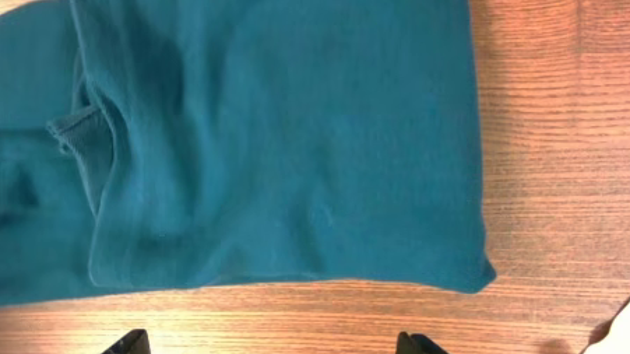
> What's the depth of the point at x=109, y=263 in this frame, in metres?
Estimated at 0.230 metres.
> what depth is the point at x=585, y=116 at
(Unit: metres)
Maybe 0.240 metres.
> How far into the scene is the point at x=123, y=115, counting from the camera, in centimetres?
Depth: 22.0 centimetres.
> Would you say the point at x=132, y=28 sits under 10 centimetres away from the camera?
nope
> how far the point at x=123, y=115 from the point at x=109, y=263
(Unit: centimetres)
About 7.8 centimetres.
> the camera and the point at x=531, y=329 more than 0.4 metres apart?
nope
